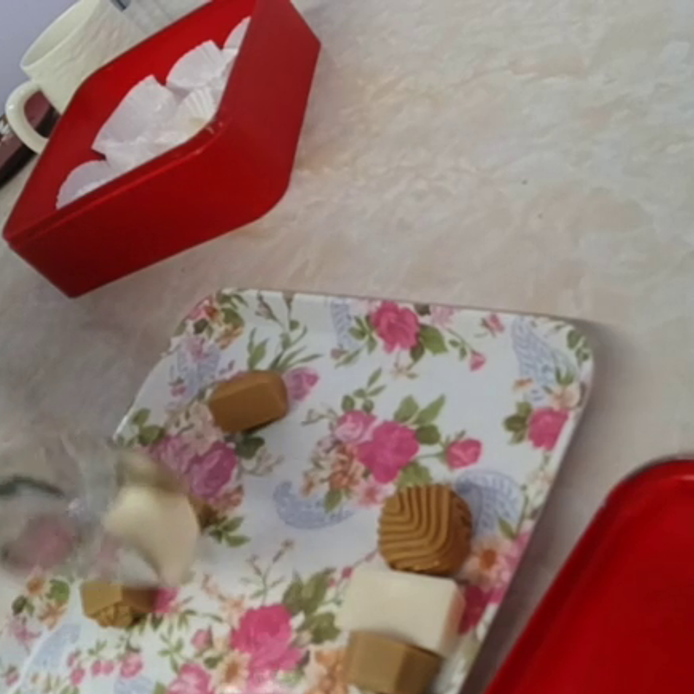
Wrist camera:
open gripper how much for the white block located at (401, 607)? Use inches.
My estimate is 0.7 in.
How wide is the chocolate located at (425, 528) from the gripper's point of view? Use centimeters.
2.8 cm or so.
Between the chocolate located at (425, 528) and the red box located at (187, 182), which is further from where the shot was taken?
I think the red box.
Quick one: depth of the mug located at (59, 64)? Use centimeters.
I'd say 59.8 cm.
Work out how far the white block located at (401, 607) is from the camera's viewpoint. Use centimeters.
Roughly 23.3 cm from the viewpoint.
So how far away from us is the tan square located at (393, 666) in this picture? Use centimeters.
It's roughly 21.8 cm from the lens.
